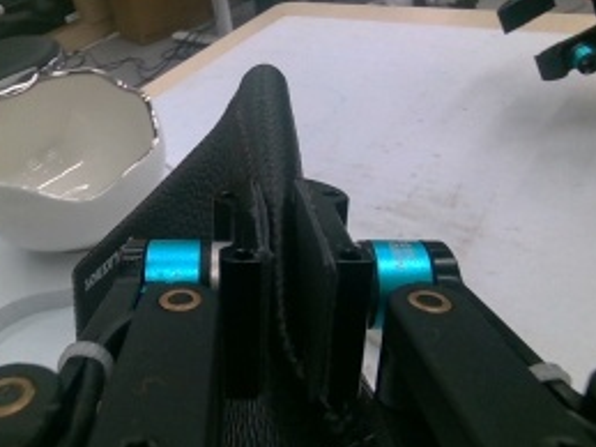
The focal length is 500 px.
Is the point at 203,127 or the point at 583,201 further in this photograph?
the point at 203,127

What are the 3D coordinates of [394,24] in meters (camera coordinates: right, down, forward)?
(0.118, -0.249, 0.641)

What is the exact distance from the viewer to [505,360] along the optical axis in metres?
0.065

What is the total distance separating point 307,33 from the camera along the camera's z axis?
2.133 ft

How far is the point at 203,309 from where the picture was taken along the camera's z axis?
7.1 cm

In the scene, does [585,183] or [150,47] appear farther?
[150,47]

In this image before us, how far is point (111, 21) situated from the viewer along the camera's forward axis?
2.656 metres

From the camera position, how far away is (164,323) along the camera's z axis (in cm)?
6.7

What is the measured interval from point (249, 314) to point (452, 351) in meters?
0.033

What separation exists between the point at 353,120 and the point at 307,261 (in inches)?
15.08

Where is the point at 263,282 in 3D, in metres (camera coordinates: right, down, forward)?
(-0.006, 0.010, 0.084)

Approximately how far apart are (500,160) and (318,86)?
20.5 cm

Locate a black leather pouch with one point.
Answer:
(251, 162)

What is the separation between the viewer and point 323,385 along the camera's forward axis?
0.297 ft

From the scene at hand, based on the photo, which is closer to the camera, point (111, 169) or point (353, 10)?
point (111, 169)

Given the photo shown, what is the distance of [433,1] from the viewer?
81.88 inches

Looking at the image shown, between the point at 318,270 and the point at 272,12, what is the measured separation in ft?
2.538

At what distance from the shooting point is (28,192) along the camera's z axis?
0.264 metres
